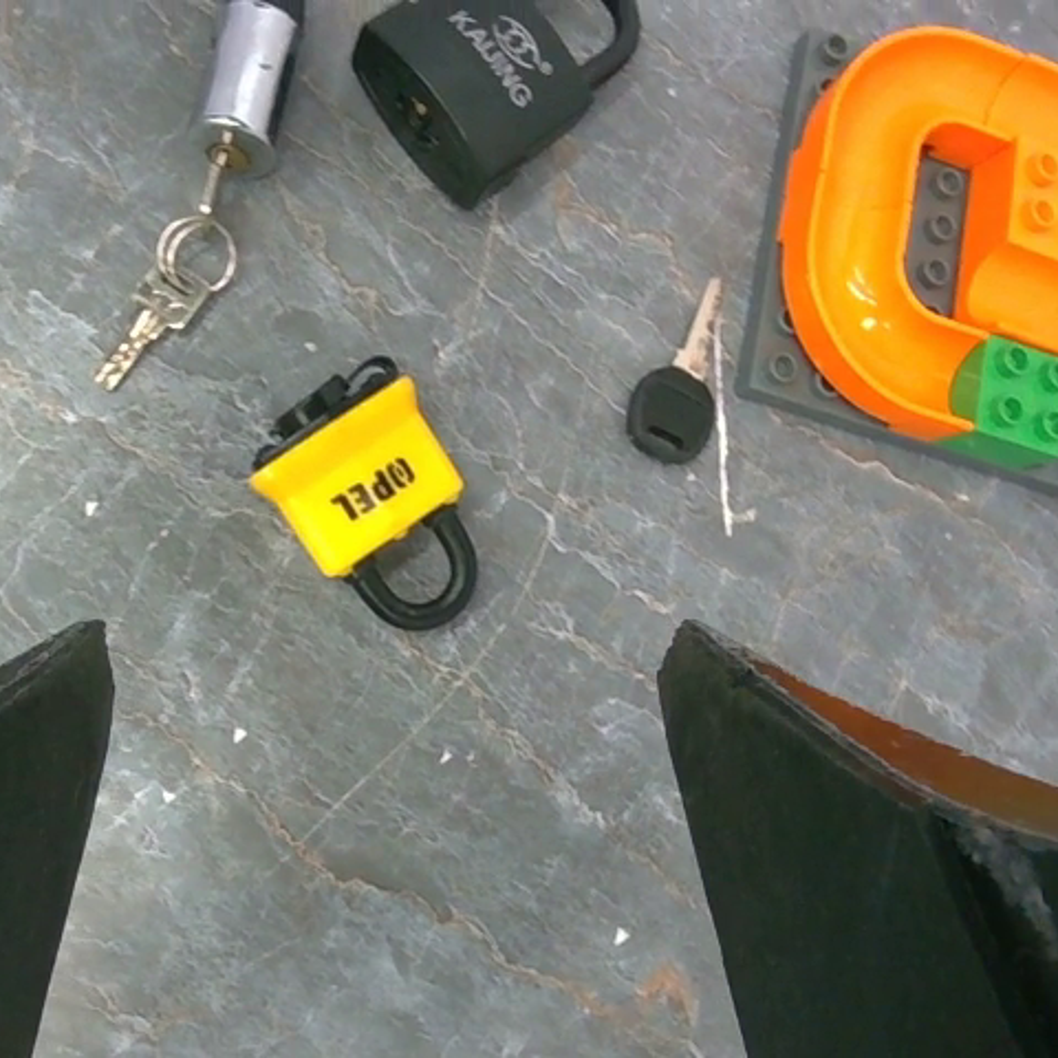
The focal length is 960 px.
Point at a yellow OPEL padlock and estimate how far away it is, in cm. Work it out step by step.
Position in the image: (351, 468)
Opposite edges: (304, 401), (469, 600)
Size in the image = √((469 - 304)² + (600 - 401)²) = 259 px
Real size ≈ 6.9 cm
Distance = focal length · real size / size in the image = 960 · 6.9 / 259 = 25.6 cm
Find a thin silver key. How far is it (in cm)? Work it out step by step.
Position in the image: (170, 296)
Opposite edges: (109, 388), (184, 277)
Size in the image = √((184 - 109)² + (388 - 277)²) = 134 px
Real size ≈ 3.7 cm
Distance = focal length · real size / size in the image = 960 · 3.7 / 134 = 26.5 cm
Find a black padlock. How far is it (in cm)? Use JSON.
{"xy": [474, 82], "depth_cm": 26.1}
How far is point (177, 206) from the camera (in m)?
0.269
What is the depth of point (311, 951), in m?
0.252
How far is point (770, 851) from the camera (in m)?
0.106
